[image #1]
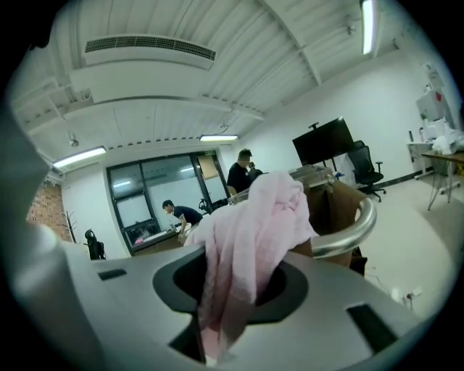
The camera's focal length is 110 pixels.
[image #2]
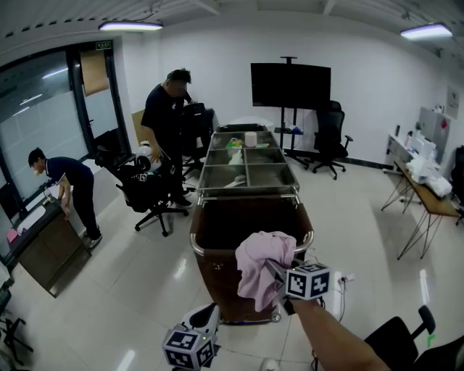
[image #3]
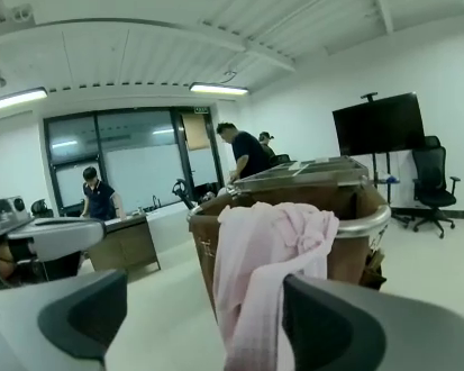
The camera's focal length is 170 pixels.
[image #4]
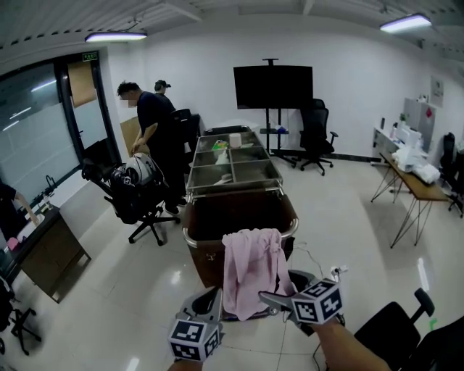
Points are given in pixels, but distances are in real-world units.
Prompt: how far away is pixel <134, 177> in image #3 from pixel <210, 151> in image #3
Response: 1.86 meters

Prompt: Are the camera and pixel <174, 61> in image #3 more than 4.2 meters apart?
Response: no

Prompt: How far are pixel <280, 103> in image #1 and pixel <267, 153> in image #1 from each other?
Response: 1.60 meters

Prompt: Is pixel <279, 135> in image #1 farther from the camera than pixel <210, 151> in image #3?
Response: no

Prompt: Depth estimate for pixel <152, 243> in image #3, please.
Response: 1.96 meters

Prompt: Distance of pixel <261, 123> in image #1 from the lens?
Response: 3.25 meters

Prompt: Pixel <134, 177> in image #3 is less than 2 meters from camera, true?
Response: no

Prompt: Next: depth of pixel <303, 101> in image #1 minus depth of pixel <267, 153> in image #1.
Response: -1.24 meters

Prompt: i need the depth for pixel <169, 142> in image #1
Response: 2.79 meters

